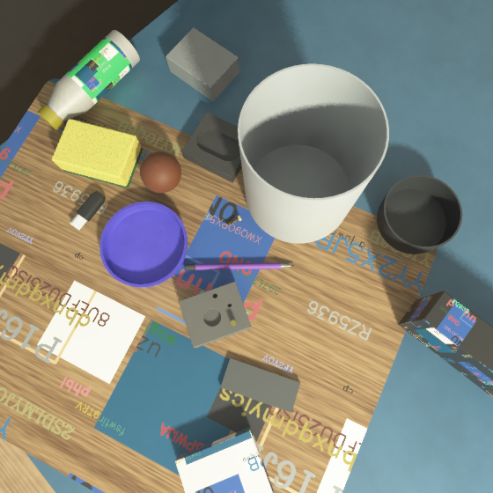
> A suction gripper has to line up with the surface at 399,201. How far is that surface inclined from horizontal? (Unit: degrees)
0
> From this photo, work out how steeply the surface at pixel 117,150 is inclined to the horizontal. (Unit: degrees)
0
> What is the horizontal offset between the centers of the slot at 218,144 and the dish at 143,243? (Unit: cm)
15.0
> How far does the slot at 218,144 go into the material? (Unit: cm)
0.8
